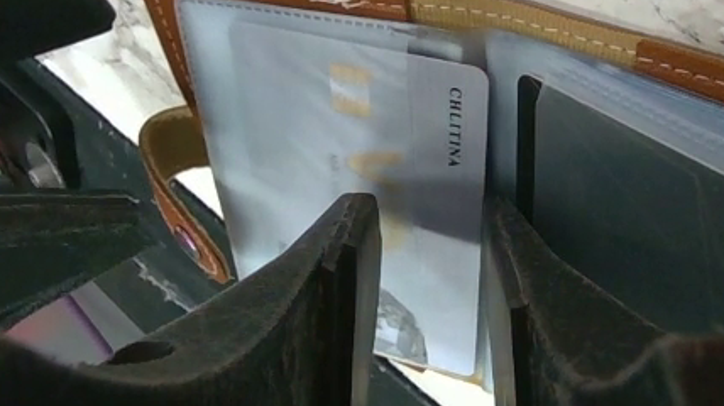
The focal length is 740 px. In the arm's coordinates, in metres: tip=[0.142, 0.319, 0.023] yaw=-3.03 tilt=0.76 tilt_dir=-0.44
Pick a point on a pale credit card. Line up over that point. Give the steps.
Pale credit card: at (310, 131)
Where the gripper would land: (430, 210)
Gap right in the picture ≈ -0.027 m
Gap up in the picture ≈ 0.011 m
Picture right, in the arm's axes = (cos(yaw), sin(yaw)) = (cos(-3.03), sin(-3.03)) = (-0.994, -0.111)
Picture up, in the arm's axes = (-sin(yaw), cos(yaw)) = (0.111, -0.994)
Move = gap right × picture right + gap up × picture up = -0.027 × (-0.994, -0.111) + 0.011 × (0.111, -0.994) = (0.028, -0.008) m
New position = tip + move = (0.142, 0.319) + (0.028, -0.008) = (0.170, 0.311) m
Distance to move = √(0.028² + (-0.008)²) = 0.029 m
Lined up already (within 0.02 m)? 0.029 ≥ 0.02, so no
